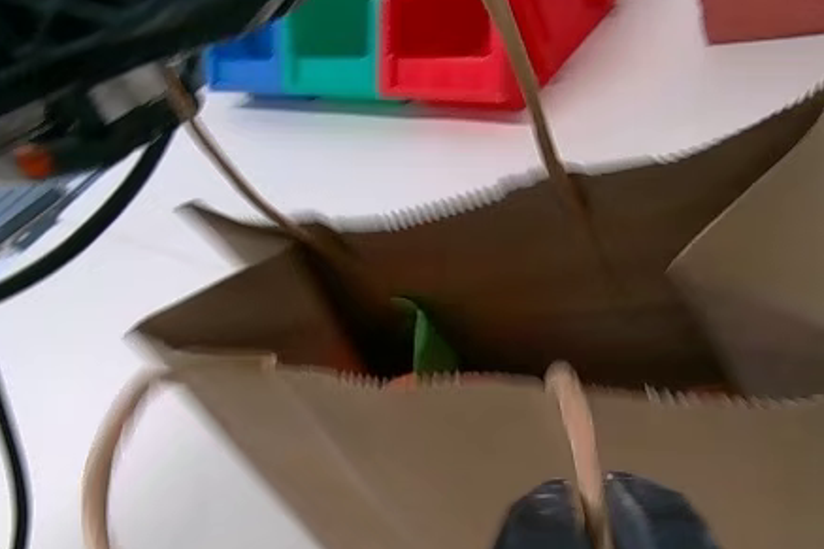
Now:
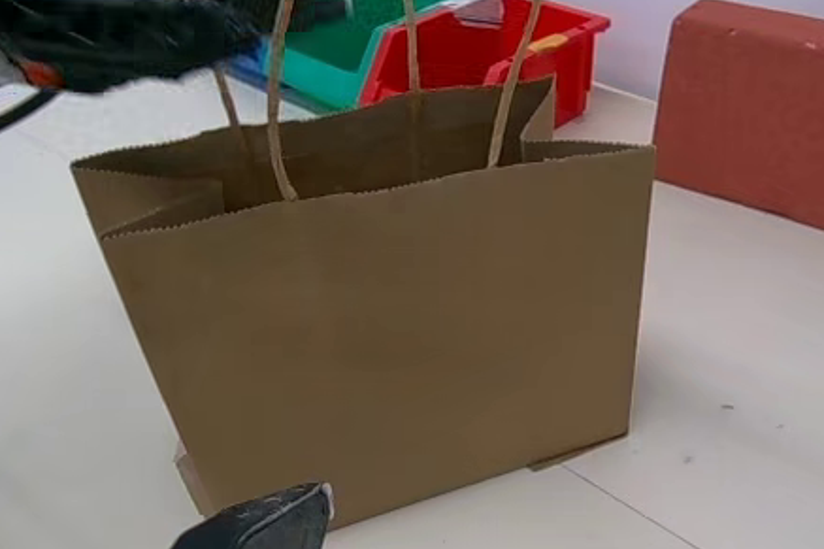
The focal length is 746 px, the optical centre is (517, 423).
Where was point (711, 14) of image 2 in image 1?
out of view
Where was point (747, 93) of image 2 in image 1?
out of view
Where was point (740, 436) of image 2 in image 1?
out of view
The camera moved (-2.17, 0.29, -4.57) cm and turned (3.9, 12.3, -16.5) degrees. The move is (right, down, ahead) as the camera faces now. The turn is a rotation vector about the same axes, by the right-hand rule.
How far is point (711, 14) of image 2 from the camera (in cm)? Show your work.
In image 1: out of view, so can't triangulate
Depth by eye: about 50.9 cm
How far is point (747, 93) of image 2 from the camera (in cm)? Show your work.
In image 1: out of view, so can't triangulate
Depth by eye: about 51.2 cm
